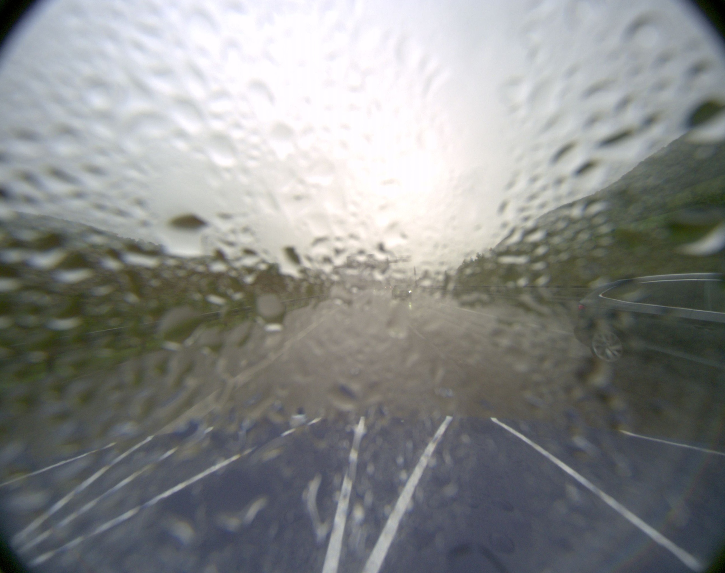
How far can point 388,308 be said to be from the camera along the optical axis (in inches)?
718

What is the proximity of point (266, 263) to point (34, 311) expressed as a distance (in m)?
33.4

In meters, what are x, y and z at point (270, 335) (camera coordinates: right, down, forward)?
(-3.32, 1.65, 9.07)

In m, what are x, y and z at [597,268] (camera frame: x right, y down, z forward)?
(36.84, -3.26, 40.08)

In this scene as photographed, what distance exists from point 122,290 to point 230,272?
1633 cm

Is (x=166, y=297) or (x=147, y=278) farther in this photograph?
(x=147, y=278)

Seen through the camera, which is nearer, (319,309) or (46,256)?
(46,256)

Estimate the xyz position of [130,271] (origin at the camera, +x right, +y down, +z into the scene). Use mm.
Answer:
(-13903, -1073, 15174)

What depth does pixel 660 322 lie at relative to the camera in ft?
12.1

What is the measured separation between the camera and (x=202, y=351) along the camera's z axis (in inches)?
281

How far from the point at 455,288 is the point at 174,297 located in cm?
2652

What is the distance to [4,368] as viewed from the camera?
417cm

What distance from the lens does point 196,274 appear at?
2145cm

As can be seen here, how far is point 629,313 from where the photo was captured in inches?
170

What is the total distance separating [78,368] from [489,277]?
82809 mm

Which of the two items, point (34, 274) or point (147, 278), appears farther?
point (147, 278)

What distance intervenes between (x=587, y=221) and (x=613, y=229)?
19.2 feet

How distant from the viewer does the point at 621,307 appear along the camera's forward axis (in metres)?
4.43

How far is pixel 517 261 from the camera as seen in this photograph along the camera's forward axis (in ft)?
249

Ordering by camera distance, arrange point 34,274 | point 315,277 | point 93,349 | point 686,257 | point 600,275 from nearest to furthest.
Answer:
point 93,349 → point 34,274 → point 686,257 → point 600,275 → point 315,277

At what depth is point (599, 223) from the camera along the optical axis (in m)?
51.5

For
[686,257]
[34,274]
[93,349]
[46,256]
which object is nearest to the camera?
[93,349]

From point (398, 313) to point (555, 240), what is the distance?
2837 inches
